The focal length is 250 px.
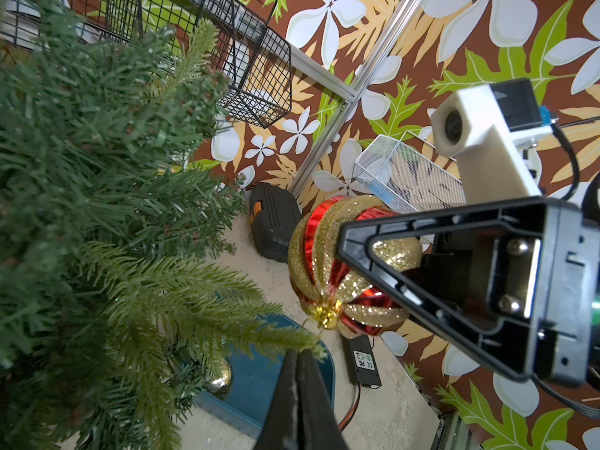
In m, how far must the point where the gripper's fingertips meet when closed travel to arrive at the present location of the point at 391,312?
0.05

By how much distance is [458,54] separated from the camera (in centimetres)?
58.1

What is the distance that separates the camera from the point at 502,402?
562 millimetres

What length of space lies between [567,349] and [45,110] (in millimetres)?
230

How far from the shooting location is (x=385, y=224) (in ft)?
0.36

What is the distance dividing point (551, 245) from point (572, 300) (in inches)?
0.91

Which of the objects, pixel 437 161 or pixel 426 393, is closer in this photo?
pixel 437 161

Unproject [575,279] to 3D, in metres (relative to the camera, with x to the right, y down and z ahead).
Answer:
(0.106, 0.020, 0.098)

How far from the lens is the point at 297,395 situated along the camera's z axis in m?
0.07

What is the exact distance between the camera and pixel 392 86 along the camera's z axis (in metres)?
0.68

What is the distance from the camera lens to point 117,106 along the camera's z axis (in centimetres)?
11.7

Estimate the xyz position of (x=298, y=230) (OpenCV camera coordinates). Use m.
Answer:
(-0.001, 0.003, 0.142)

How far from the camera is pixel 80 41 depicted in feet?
0.35

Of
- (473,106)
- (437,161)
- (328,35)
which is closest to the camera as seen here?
(473,106)

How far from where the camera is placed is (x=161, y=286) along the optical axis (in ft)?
0.45

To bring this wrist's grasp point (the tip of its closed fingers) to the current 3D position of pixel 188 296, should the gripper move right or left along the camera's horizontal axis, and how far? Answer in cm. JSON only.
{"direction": "left", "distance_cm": 6.0}

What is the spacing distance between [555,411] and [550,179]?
432 mm

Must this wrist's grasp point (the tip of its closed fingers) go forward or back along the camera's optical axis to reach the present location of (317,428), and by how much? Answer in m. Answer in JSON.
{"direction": "back", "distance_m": 0.035}

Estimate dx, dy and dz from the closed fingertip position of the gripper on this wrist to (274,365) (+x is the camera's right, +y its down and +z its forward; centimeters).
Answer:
(-4.5, 18.3, 35.1)

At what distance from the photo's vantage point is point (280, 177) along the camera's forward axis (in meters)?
0.83

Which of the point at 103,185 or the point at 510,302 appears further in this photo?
the point at 103,185

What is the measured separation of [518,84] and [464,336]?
5.47 inches

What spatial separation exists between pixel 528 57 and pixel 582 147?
0.19m

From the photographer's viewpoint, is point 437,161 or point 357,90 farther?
point 357,90

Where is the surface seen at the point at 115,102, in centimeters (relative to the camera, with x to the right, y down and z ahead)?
(-8.8, -5.5, 11.9)

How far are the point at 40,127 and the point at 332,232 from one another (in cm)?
13.3

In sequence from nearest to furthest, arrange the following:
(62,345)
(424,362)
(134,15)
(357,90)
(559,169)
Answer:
(62,345) < (134,15) < (559,169) < (424,362) < (357,90)
